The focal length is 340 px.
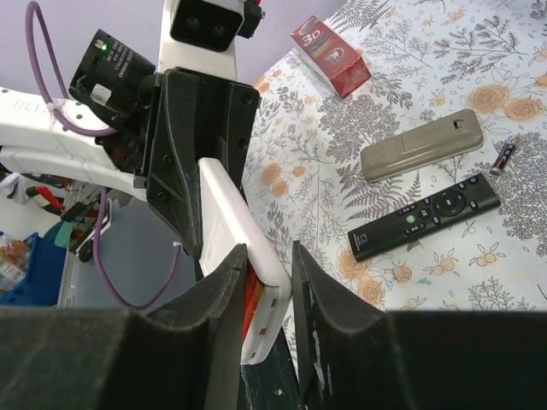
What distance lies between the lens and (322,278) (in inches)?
4.01

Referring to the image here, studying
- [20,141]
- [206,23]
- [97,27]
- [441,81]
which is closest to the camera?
[206,23]

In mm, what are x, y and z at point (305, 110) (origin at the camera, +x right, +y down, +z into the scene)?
(52, -162, 555)

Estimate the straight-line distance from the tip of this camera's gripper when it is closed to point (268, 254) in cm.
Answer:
0.3

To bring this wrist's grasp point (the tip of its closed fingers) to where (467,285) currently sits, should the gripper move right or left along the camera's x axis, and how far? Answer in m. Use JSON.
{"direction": "right", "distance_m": 0.181}

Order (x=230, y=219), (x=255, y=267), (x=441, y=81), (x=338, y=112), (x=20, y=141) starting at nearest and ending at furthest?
1. (x=255, y=267)
2. (x=230, y=219)
3. (x=20, y=141)
4. (x=441, y=81)
5. (x=338, y=112)

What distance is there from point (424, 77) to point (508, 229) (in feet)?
0.769

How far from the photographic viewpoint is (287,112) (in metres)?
0.583

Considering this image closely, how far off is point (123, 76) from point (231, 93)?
11.1 cm

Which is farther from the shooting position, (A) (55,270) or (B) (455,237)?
(A) (55,270)

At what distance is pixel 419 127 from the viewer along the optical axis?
388 millimetres

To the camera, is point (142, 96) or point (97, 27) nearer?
point (142, 96)

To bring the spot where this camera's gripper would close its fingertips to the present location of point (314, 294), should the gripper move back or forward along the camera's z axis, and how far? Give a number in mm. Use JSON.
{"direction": "back", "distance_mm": 60}

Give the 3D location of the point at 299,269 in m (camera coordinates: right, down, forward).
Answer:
(0.009, 0.020, 0.111)

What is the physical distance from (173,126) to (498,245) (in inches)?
11.79

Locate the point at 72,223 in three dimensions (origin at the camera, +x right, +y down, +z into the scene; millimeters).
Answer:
(-616, 45, 1018)

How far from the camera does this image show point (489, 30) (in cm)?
41.1

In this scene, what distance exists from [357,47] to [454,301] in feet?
1.393

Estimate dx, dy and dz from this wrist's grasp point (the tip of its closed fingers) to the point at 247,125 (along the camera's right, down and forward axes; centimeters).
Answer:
(-1.8, -7.9, 9.4)

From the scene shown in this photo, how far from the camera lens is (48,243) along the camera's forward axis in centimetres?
216.4

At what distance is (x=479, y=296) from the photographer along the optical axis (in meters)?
0.298

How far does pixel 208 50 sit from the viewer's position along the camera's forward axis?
23.9cm

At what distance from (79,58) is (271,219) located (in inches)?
18.48

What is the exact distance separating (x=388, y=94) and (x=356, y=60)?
0.219ft

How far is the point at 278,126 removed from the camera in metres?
0.580

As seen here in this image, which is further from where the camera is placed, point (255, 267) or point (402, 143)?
point (402, 143)

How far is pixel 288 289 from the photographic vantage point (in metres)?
0.138
